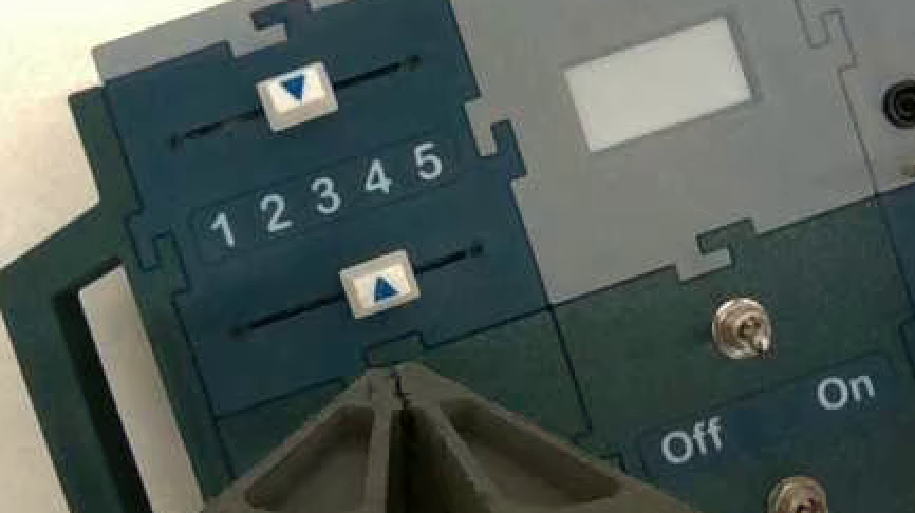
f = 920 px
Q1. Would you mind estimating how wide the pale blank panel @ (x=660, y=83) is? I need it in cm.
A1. Probably around 2.6 centimeters.

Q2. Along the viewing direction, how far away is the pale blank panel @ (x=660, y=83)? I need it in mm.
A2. That's 262 millimeters.

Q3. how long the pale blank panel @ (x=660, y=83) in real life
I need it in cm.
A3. Probably 4.9 centimeters.

